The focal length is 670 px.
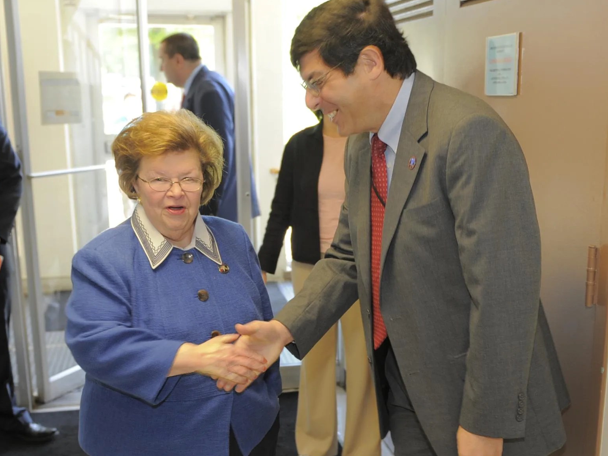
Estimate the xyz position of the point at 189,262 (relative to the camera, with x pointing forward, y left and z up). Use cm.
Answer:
(155, 27, -8)

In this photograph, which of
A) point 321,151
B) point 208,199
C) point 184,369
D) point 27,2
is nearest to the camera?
point 184,369

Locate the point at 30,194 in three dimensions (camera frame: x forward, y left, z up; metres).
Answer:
(3.49, 1.42, 0.17)

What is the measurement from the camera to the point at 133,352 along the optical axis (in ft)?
4.48

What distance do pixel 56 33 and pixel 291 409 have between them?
92.9 inches

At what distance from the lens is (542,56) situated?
5.98ft

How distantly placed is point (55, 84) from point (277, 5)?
126 centimetres

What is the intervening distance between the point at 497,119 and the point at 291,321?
70 cm

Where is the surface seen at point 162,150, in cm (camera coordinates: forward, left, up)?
(153, 32, 18)

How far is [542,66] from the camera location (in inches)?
71.8

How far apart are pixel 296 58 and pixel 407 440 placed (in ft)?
3.22

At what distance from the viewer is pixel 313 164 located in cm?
281

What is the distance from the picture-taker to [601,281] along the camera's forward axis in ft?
5.40

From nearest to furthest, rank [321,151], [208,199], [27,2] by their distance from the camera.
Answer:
1. [208,199]
2. [321,151]
3. [27,2]

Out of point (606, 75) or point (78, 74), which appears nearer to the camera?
point (606, 75)

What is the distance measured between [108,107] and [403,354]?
9.12 feet

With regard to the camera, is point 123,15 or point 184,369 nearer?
point 184,369

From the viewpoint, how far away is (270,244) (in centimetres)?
292

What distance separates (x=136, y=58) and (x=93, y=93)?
12.0 inches

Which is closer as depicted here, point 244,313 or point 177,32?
point 244,313

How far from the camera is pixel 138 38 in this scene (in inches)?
143

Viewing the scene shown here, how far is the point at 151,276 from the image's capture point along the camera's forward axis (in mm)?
1486

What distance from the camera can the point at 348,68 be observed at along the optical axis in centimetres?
148
